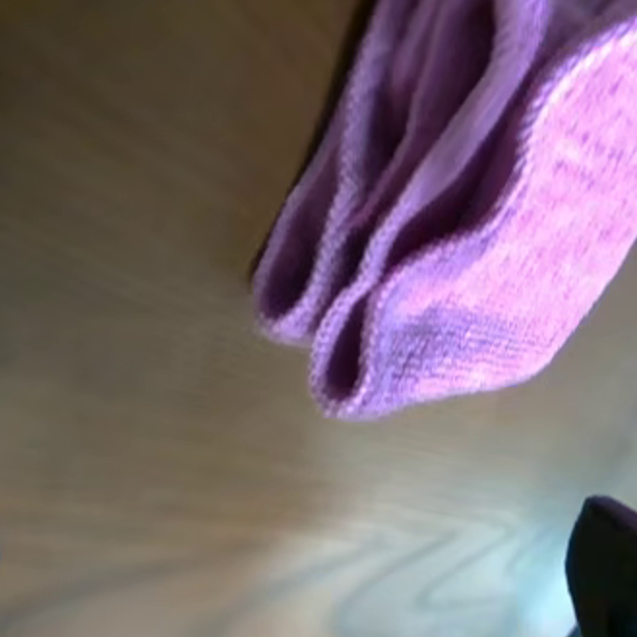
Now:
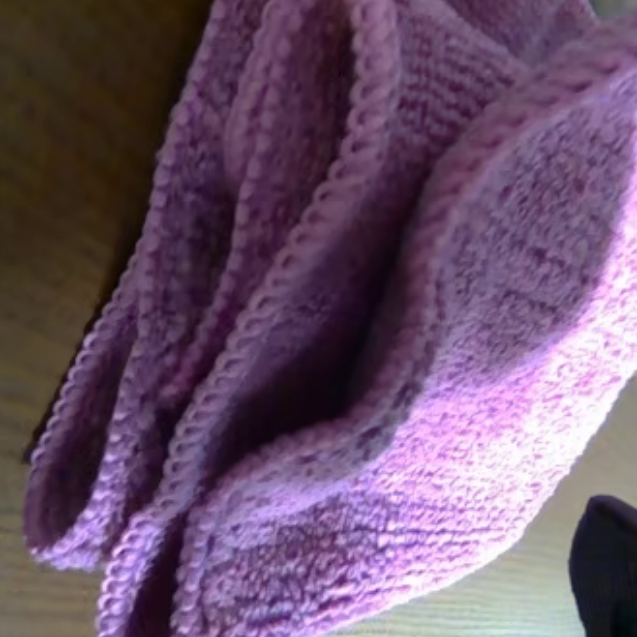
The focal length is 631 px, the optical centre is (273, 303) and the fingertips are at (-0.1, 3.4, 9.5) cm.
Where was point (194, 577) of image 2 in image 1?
[371, 336]
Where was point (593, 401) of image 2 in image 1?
[609, 254]
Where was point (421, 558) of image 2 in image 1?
[486, 360]
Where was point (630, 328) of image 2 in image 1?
out of view
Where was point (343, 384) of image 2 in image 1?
[460, 217]
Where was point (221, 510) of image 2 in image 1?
[387, 295]
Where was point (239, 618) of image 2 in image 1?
[388, 370]
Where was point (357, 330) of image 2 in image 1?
[471, 184]
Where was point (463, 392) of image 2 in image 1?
[522, 239]
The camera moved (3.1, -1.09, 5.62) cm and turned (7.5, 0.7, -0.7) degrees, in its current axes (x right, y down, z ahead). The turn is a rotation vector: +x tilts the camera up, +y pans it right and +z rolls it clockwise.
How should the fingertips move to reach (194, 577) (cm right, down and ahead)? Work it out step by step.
Match in image 1: (371, 336)
Lens distortion: small
With the camera's turn undone = (371, 336) rotated by (-7.5, -0.7, 0.7) degrees = (364, 421)
Parallax in x = 364 - 194 = 170 px
Pixels from centre = 364 - 273 = 91 px
Depth = (focal length * move right - pixels from centre * move ahead) / parallax = (631 * 3.1 - 91 * 5.62) / 170 = (1956.1 - 511.42) / 170 = 1444.68 / 170 = 8.5 cm
Right of the camera = (x - centre x) * depth / focal length = (194 - 273) * 8.5 / 631 = -1.1 cm
Down from the camera = (y - centre y) * depth / focal length = (577 - 303) * 8.5 / 631 = 3.7 cm
From the fingertips = (right, down, depth) - fingertips = (-1.1, 3.7, 8.5) - (-0.1, 3.4, 9.5) = (-1.0, 0.3, -1.0) cm
If I closed now, would that point be between the fingertips? yes
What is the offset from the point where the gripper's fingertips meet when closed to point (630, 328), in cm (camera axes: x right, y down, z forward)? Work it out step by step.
Match in image 1: out of view, so can't triangulate
Depth ~ 12.4 cm
Right of the camera = (x - centre x) * depth / focal length = (630 - 273) * 12.4 / 631 = 7.0 cm
Down from the camera = (y - centre y) * depth / focal length = (328 - 303) * 12.4 / 631 = 0.5 cm
From the fingertips = (right, down, depth) - fingertips = (7.0, 0.5, 12.4) - (-0.1, 3.4, 9.5) = (7.1, -2.9, 2.9) cm
If I closed now, would that point be between the fingertips? no
